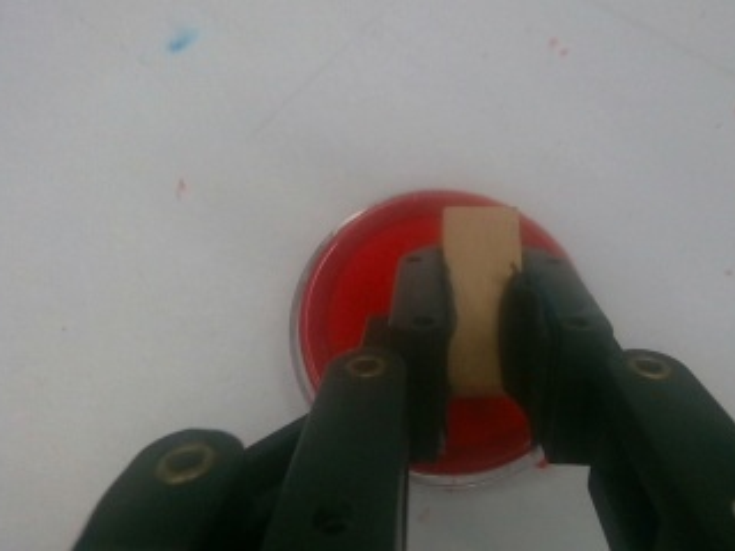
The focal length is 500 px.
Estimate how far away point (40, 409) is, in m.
0.12
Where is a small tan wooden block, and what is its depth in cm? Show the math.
Position in the image: (481, 228)
Opposite edges: (481, 207), (481, 396)
Apparent size = 396 - 207 = 189 px
Real size ~ 3.6 cm
Depth = focal length * real size / apparent size = 500 * 3.6 / 189 = 9.5 cm
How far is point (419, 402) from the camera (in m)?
0.08
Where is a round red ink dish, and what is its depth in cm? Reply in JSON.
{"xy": [347, 274], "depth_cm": 13.1}
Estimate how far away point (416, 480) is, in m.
0.12
